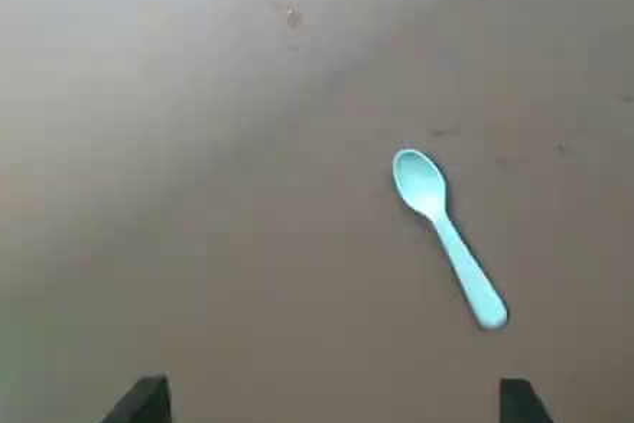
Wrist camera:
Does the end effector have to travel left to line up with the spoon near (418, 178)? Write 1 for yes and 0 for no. 0
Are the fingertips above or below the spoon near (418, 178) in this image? below
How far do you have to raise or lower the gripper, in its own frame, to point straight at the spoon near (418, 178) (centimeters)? 3 cm up
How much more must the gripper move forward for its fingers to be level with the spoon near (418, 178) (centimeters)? 27 cm
